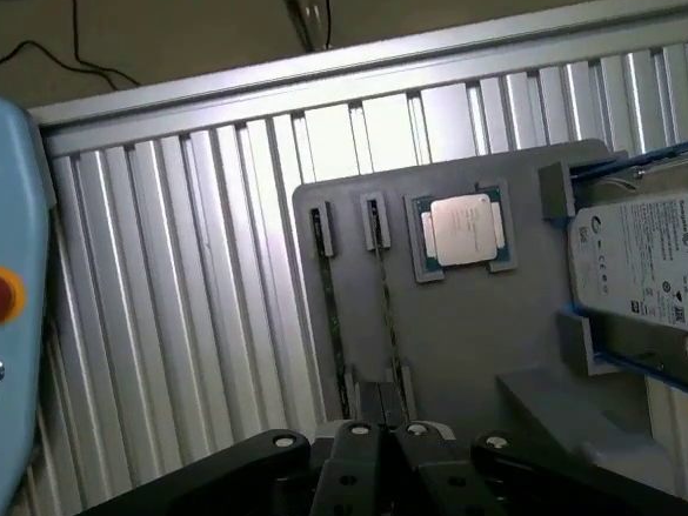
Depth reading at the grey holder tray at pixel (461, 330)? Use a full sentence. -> The image puts the grey holder tray at pixel (461, 330) at a depth of 0.306 metres.
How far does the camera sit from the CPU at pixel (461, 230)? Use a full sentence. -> From the viewpoint of this photo, the CPU at pixel (461, 230) is 0.291 metres away.
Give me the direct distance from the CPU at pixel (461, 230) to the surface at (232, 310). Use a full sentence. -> From the CPU at pixel (461, 230) to the surface at (232, 310) it is 0.164 metres.
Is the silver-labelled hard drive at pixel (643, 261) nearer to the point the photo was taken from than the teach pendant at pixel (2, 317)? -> yes
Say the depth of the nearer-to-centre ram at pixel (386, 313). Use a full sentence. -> As far as I can tell, the nearer-to-centre ram at pixel (386, 313) is 0.307 metres from the camera.
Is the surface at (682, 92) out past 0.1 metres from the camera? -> yes
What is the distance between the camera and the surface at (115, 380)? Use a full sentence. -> Along the camera's viewing axis, the surface at (115, 380) is 0.330 metres out.
